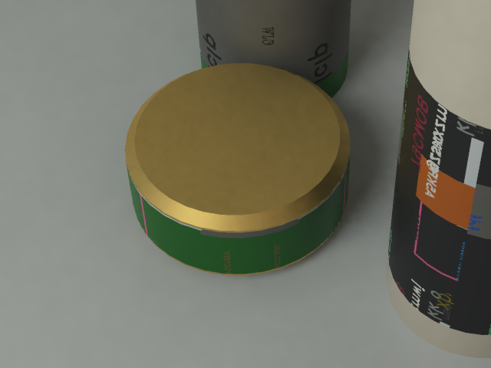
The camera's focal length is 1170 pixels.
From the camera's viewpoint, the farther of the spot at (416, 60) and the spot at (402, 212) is the spot at (402, 212).
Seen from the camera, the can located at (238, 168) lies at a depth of 0.426 m.
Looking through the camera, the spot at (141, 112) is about 0.447 m away.
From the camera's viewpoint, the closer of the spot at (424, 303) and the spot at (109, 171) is the spot at (424, 303).
